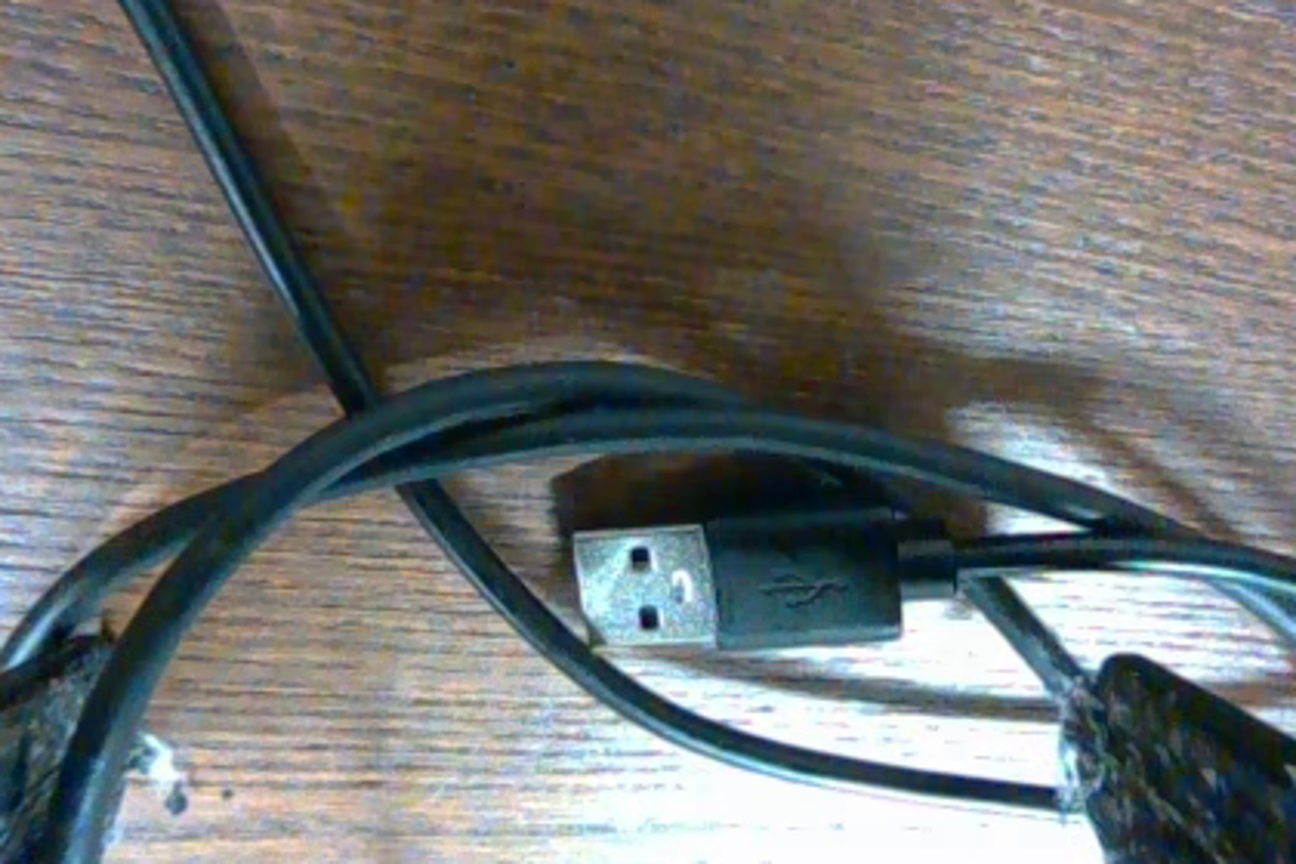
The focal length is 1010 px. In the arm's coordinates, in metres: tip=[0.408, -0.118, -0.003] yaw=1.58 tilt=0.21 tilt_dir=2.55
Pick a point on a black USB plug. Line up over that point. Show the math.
Black USB plug: pixel (742, 584)
Going straight down, the gripper lands at: (609, 662)
Gap right in the picture: about 0.012 m
Gap up in the picture: about 0.011 m
Picture right, in the arm's axes = (cos(yaw), sin(yaw)) = (cos(1.58), sin(1.58)) = (-0.009, 1.000)
Picture up, in the arm's axes = (-sin(yaw), cos(yaw)) = (-1.000, -0.009)
Move = gap right * picture right + gap up * picture up = 0.012 * (-0.009, 1.000) + 0.011 * (-1.000, -0.009) = (-0.011, 0.012) m
Target = tip + move = (0.408, -0.118) + (-0.011, 0.012) = (0.397, -0.106) m
Distance to move = sqrt((-0.011)^2 + 0.012^2) = 0.016 m
Lined up before moving (within 0.02 m)? 0.016 < 0.02, so yes
